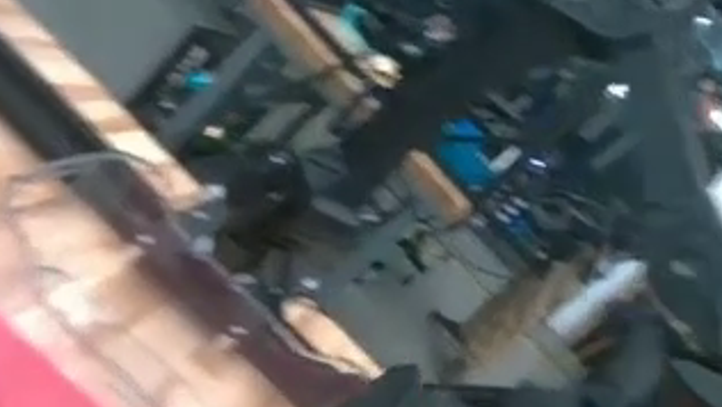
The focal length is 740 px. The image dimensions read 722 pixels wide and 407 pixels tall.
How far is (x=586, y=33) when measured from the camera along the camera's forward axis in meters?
0.54

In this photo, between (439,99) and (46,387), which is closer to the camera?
(46,387)

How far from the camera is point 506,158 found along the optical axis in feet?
7.76

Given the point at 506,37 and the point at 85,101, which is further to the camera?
the point at 85,101

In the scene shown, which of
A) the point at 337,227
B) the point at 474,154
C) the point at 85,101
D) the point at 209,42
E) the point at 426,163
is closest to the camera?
the point at 337,227

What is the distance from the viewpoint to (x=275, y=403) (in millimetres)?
660

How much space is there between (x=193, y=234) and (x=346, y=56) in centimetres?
150.5

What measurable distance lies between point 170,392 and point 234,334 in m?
0.10

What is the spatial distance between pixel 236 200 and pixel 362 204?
0.12 m

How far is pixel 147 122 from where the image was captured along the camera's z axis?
273.2cm

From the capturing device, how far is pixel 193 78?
8.928 ft

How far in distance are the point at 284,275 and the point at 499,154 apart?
5.685ft

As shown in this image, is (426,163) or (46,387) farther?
(426,163)

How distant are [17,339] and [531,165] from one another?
217.1 cm

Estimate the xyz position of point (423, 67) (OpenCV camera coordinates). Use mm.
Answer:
(53, -110, 613)

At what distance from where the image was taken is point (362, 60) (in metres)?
2.15

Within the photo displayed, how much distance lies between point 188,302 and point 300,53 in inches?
55.78

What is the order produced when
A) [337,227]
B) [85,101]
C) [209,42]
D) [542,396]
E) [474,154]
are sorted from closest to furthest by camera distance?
[542,396] → [337,227] → [85,101] → [474,154] → [209,42]

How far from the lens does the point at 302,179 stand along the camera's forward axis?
644mm

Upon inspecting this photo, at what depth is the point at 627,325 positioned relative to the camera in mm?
429

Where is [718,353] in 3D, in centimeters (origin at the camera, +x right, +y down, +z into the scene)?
(20.4, 8.5, 39.2)

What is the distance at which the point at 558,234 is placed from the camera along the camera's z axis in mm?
2036

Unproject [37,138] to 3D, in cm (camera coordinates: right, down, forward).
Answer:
(-27.2, -5.4, 69.2)
